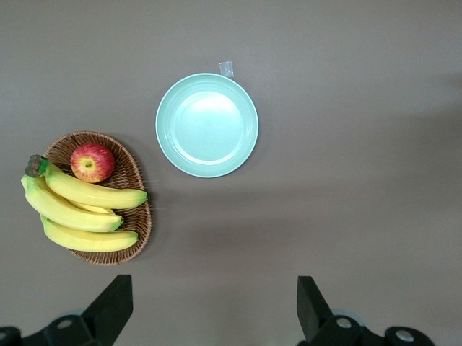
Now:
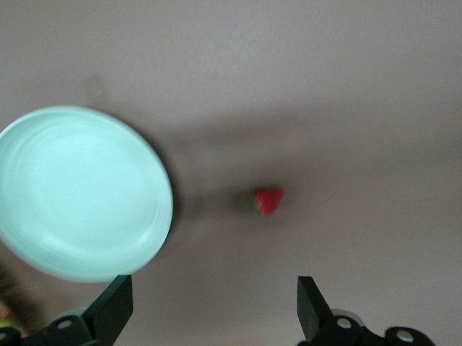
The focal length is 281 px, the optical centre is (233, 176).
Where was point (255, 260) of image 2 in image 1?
[293, 186]
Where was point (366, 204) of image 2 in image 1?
[364, 161]
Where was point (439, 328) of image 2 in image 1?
[402, 257]
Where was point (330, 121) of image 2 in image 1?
[350, 108]
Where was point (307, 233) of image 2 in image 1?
[327, 174]
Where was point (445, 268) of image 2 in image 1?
[408, 213]
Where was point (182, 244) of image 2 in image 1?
[252, 167]
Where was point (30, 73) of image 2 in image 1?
[196, 55]
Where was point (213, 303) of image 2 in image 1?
[261, 212]
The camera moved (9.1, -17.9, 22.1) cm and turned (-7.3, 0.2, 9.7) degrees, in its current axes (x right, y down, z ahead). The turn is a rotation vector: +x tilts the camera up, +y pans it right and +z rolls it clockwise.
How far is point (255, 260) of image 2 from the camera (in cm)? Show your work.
Same point in image 1: (293, 186)
Lens distortion: small
Corrected for the turn = (293, 186) rotated by (7.3, -0.2, -9.7) degrees = (290, 140)
Parallax in y = 140 - 260 = -120 px
Pixels from centre = 140 - 176 = -36 px
Depth = (focal length · move down - pixels from centre · move ahead) / parallax = (281 · (-17.9) - (-36) · 22.1) / (-120) = (-5029.9 - (-795.6)) / (-120) = -4234.3 / (-120) = 35.3 cm
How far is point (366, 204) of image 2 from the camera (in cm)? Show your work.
Same point in image 1: (364, 161)
Lens distortion: small
Corrected for the turn = (364, 161) rotated by (7.3, -0.2, -9.7) degrees = (358, 103)
Parallax in y = 103 - 204 = -101 px
Pixels from centre = 103 - 176 = -73 px
Depth = (focal length · move down - pixels from centre · move ahead) / parallax = (281 · (-17.9) - (-73) · 22.1) / (-101) = (-5029.9 - (-1613.3)) / (-101) = -3416.6 / (-101) = 33.8 cm
